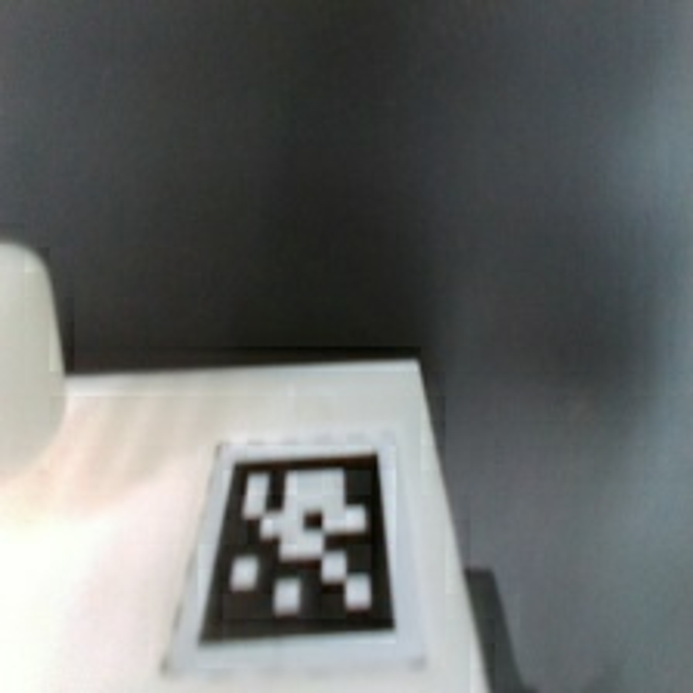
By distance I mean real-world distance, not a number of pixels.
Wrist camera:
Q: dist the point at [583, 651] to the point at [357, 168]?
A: It comes to 78 millimeters.
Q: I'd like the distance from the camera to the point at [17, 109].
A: 84 millimeters from the camera.
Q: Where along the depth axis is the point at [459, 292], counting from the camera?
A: 92 millimeters or so.
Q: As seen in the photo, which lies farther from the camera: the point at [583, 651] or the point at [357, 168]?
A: The point at [583, 651] is deeper.
